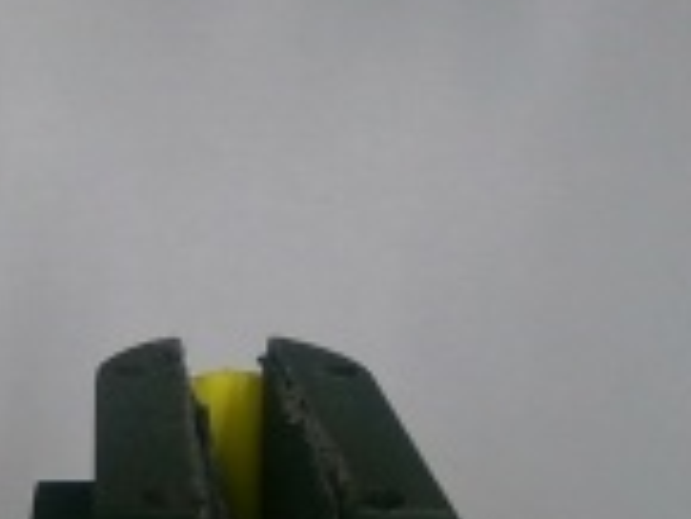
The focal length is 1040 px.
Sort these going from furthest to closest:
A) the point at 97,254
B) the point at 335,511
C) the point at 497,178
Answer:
the point at 497,178
the point at 97,254
the point at 335,511

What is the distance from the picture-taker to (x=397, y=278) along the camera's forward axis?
0.240 meters

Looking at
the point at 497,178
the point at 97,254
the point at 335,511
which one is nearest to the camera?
the point at 335,511

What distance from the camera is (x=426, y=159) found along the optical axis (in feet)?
0.833

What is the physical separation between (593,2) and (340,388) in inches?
8.07

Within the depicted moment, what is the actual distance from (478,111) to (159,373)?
0.176 m

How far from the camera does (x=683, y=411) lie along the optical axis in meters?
0.237

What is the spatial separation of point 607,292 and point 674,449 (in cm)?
3.7

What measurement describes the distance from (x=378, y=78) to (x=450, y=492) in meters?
0.102

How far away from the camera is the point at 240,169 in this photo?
24.6 cm

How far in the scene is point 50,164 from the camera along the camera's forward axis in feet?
0.784

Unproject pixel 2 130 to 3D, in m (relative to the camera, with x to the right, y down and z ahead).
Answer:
(-0.082, -0.031, 0.241)

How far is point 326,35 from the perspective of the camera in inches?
10.41

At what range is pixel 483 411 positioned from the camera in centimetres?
23.0

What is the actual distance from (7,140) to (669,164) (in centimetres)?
15.5

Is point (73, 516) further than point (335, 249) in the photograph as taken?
No

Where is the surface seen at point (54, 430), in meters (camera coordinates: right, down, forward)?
(-0.062, 0.036, 0.213)

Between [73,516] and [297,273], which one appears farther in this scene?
[297,273]

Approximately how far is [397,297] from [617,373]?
0.049 m

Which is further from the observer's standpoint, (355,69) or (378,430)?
(355,69)

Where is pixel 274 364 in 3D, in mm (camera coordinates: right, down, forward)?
(-7, 10, 103)

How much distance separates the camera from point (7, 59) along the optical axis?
0.817 ft

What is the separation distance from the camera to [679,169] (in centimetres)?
26.2
